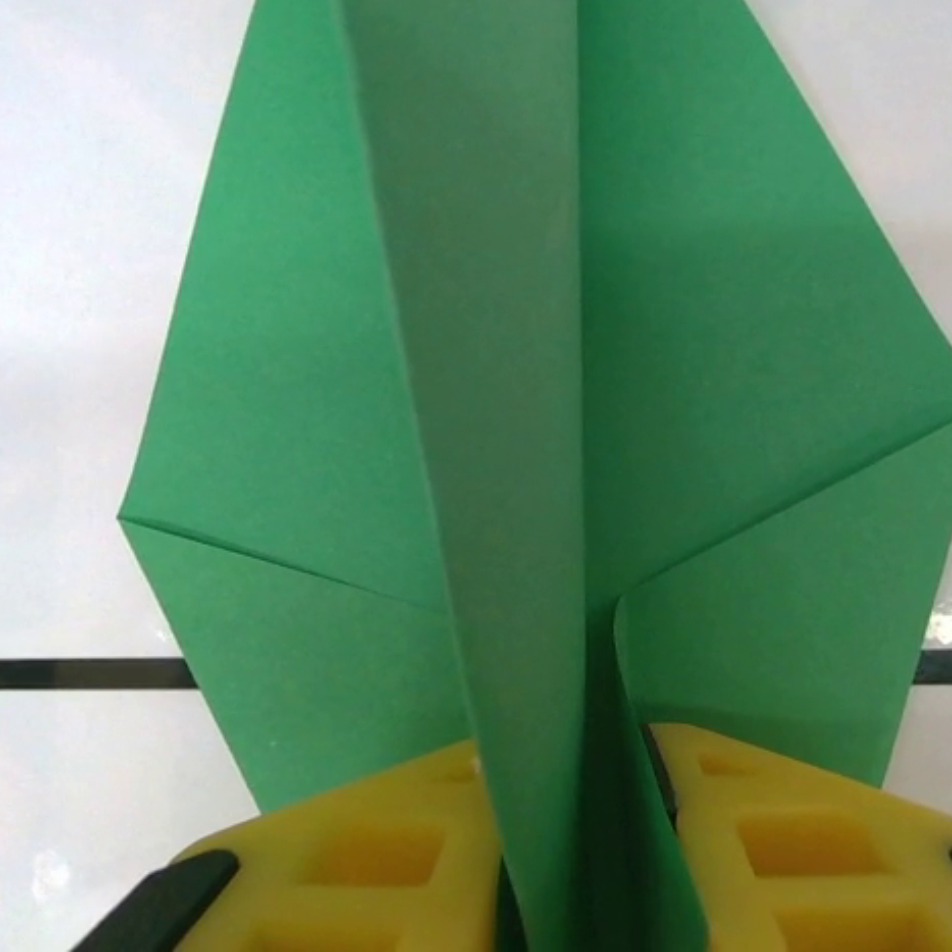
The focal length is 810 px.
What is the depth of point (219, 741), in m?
0.10
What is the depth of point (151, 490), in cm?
10.0
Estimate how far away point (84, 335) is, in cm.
10.6
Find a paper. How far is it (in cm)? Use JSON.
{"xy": [706, 441], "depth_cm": 9.1}
